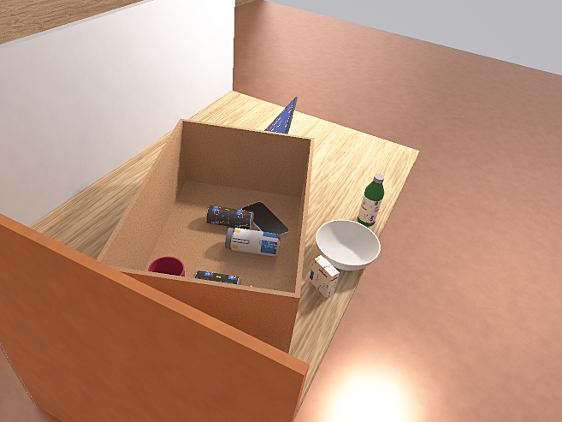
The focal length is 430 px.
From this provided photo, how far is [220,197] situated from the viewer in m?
1.368

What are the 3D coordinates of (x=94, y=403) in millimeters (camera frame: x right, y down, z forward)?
(-508, 525, 1172)

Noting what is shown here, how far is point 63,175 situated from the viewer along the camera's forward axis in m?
1.244

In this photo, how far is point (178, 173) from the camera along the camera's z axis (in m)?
1.310

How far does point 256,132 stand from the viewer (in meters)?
1.275

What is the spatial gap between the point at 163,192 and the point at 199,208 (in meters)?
0.155

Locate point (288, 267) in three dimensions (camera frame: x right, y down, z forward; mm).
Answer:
(21, 153, 1168)

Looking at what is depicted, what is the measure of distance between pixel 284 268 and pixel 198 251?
0.240 m

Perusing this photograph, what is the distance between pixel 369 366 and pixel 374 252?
2.471ft

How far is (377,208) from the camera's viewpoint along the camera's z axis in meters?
1.296

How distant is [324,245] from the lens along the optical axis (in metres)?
1.231

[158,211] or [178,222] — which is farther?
[178,222]

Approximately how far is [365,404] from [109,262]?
117.1cm

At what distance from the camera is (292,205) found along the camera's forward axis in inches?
53.98

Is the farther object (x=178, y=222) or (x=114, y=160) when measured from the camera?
(x=114, y=160)

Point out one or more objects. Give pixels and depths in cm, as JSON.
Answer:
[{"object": "phone", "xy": [266, 219], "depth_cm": 129.6}, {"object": "bowl", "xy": [347, 244], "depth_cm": 125.6}, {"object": "bottle", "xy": [371, 201], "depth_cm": 127.5}, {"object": "jar", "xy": [252, 241], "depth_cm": 115.5}]

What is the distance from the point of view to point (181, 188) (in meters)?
1.376

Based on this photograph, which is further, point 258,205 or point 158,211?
point 258,205
